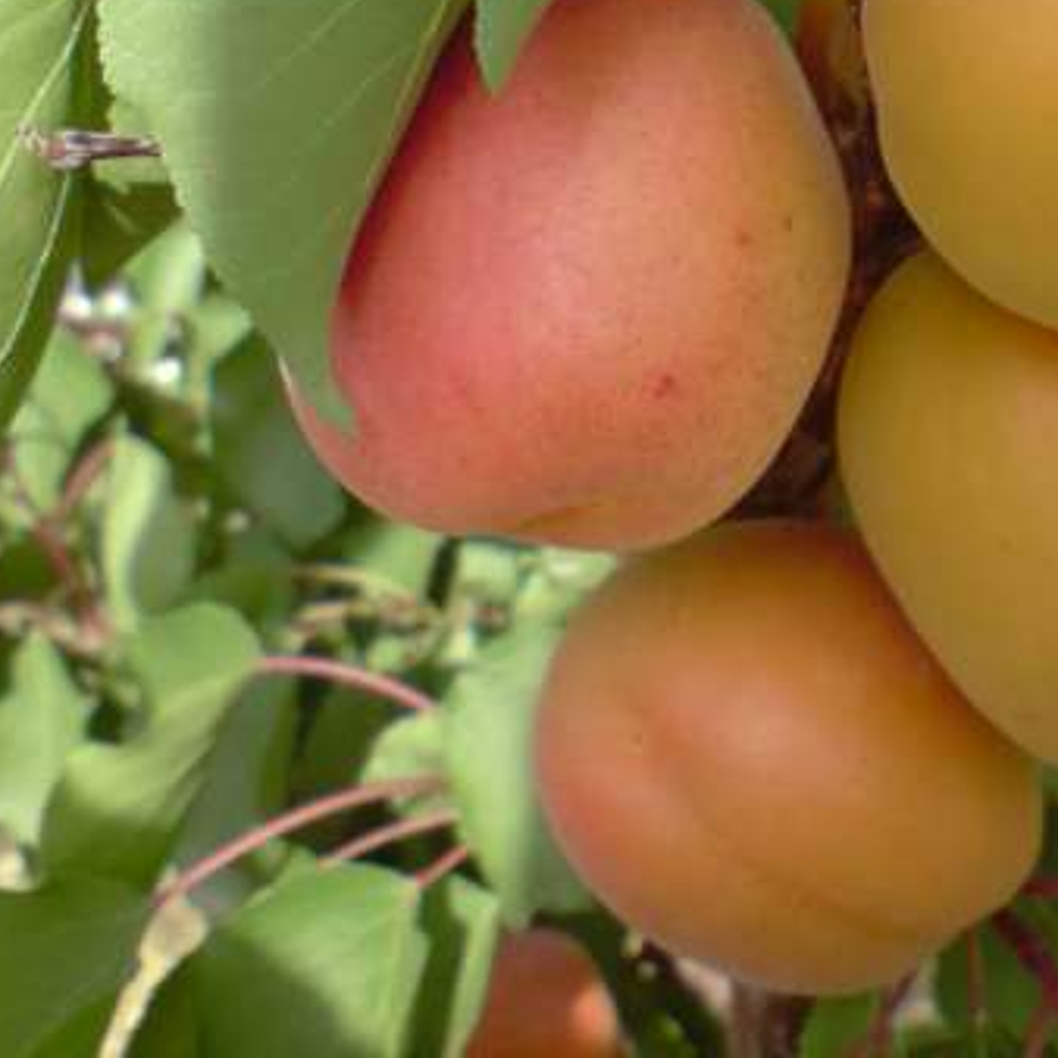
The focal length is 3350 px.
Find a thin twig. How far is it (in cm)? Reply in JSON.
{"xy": [292, 824], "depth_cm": 38.2}
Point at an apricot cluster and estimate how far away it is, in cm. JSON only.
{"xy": [984, 380], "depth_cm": 26.8}
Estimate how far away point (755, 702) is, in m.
0.297
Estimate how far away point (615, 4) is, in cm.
25.8
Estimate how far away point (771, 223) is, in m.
0.259
